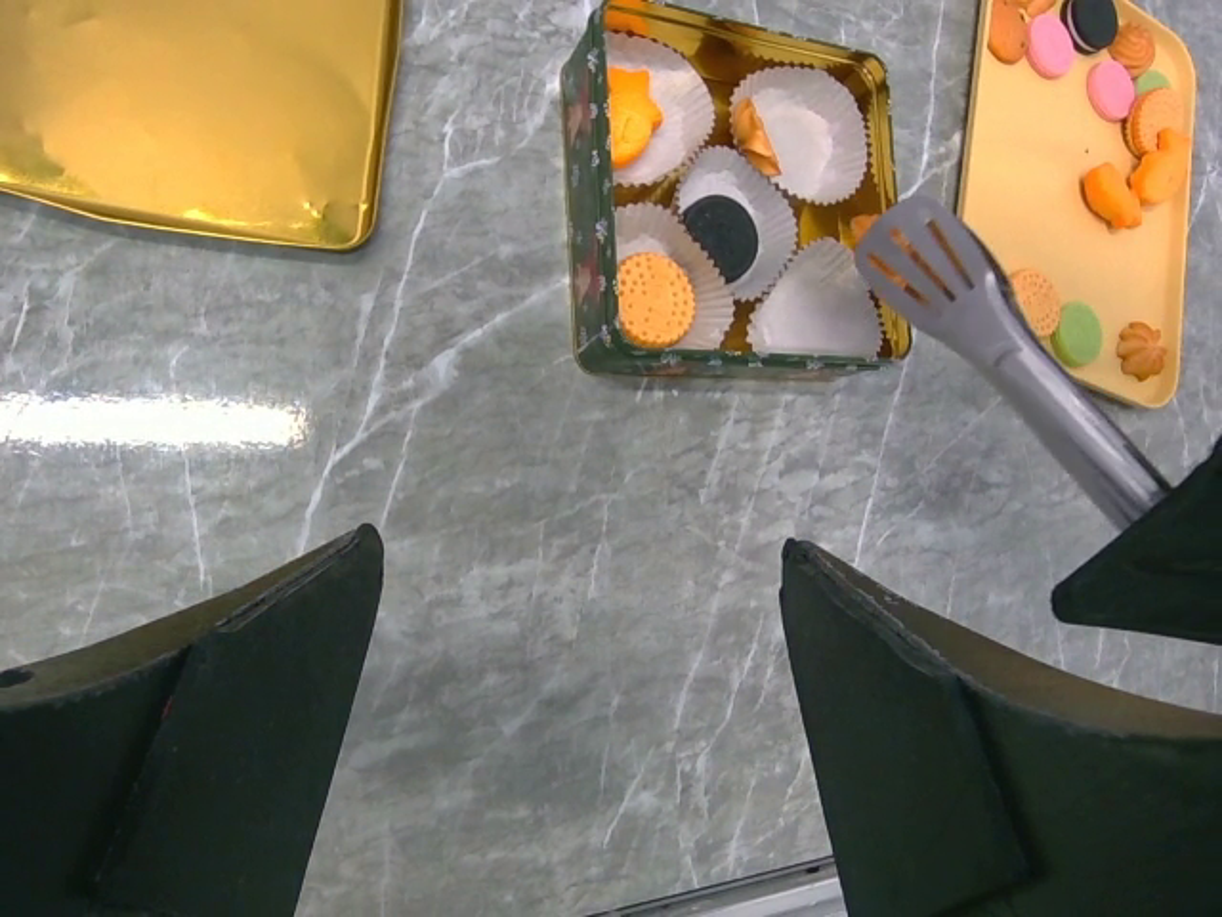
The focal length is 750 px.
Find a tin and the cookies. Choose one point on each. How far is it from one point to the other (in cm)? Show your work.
Tin: pixel (589, 211), depth ≈ 35.0 cm
Cookies: pixel (1108, 86), depth ≈ 54.8 cm
Difference across the image ≈ 41.2 cm
Depth difference = 54.8 − 35.0 = 19.8 cm
Straight-line distance = √(difference across the image² + depth difference²) = √(41.2² + 19.8²) = 45.7 cm
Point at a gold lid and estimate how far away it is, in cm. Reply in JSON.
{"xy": [191, 115], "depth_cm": 31.6}
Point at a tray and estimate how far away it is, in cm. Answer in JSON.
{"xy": [1033, 172], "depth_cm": 51.6}
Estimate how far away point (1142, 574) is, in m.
0.261
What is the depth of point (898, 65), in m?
0.479
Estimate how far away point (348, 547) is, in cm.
13.4
